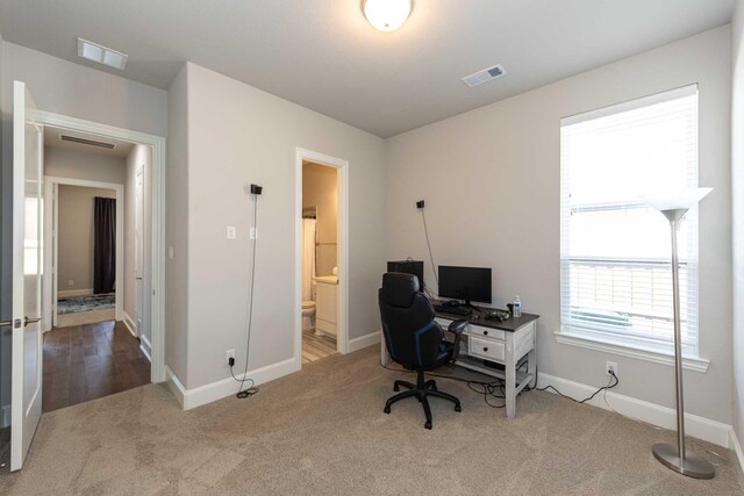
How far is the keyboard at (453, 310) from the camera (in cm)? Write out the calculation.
Endpoints: (434, 309), (472, 312)
Actual size ≈ 36.5 cm
Size in pixels = √((472 - 434)² + (312 - 309)²) = 38 px
Focal length ≈ 310 px
Depth = focal length · actual size / size in pixels = 310 · 36.5 / 38 = 297.8 cm
